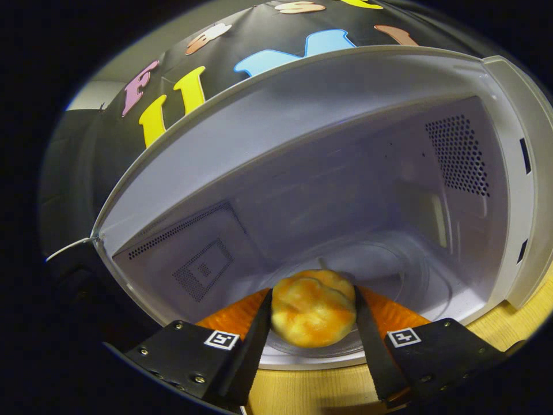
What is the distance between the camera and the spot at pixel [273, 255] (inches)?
11.8 inches
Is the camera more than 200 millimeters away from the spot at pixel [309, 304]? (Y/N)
N
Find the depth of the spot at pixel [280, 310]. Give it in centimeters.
10.5 centimeters
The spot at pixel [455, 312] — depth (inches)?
2.8 inches
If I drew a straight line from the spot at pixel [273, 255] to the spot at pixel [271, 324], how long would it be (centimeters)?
19.6 centimeters
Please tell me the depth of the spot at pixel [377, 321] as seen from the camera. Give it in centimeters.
7.3 centimeters
